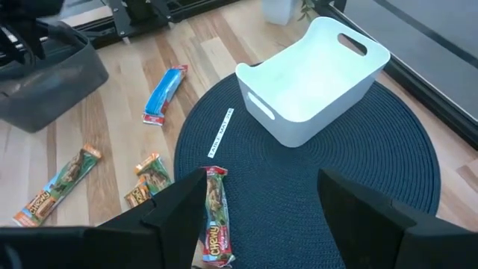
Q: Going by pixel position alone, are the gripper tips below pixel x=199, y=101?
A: yes
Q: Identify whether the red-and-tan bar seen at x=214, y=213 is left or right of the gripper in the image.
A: left
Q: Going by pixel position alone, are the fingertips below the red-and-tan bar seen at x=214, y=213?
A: no
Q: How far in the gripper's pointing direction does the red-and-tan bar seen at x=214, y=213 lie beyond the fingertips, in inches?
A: 6.2
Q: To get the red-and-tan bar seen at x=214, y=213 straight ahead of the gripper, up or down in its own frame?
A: down
